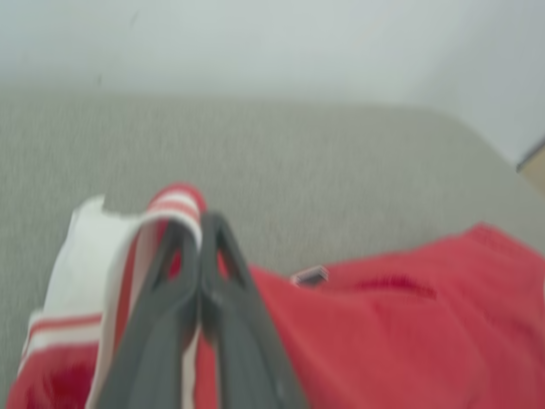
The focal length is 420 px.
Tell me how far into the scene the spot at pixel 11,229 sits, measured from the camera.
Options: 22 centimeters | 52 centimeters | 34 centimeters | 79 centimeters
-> 22 centimeters
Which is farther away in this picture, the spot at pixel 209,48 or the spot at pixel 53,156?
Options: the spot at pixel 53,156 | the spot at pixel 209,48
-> the spot at pixel 209,48
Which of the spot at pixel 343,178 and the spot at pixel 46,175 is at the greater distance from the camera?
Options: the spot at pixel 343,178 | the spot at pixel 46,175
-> the spot at pixel 343,178
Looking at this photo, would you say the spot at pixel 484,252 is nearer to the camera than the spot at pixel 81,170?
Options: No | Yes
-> No
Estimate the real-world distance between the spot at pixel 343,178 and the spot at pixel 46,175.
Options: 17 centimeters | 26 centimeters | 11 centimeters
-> 26 centimeters
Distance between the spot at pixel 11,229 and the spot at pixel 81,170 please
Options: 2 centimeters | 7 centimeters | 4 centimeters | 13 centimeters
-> 7 centimeters
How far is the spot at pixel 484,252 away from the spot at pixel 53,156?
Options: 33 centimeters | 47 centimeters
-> 33 centimeters
